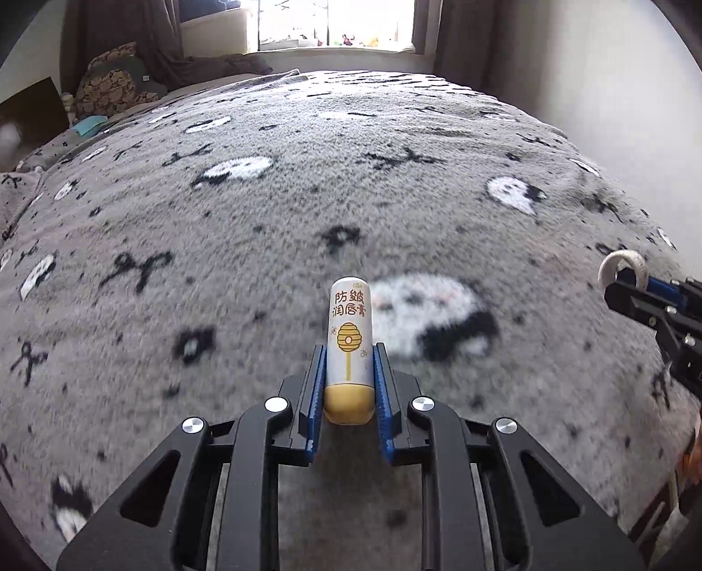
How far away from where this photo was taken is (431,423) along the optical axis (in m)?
0.07

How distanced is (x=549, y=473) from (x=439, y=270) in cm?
14.4

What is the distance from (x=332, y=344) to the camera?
112mm

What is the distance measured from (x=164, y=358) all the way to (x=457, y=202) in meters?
0.26

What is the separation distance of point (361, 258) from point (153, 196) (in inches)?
10.12

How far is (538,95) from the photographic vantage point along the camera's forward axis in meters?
1.00

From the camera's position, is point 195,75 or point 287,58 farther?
point 287,58

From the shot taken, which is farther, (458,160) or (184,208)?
(458,160)

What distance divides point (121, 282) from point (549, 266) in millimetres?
347

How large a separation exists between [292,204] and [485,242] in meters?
0.16

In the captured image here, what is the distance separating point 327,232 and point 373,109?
36.3 cm

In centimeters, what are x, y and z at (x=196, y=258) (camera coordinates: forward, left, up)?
(17.9, 11.4, 2.0)

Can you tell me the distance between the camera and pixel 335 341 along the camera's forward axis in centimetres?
11.2

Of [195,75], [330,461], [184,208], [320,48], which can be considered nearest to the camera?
[330,461]

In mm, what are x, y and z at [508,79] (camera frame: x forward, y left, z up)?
(1153, -998, 1303)

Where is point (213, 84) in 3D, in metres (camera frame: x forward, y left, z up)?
(0.892, 0.636, 0.922)

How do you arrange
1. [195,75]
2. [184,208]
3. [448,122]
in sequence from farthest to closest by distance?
[195,75] > [448,122] > [184,208]

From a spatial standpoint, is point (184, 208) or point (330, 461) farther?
point (184, 208)

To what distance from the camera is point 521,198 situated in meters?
0.24

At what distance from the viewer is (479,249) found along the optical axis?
18.9cm

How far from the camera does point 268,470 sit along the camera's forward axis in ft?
0.17

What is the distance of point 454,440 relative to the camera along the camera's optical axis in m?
0.06

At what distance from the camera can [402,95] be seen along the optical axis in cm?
51.4
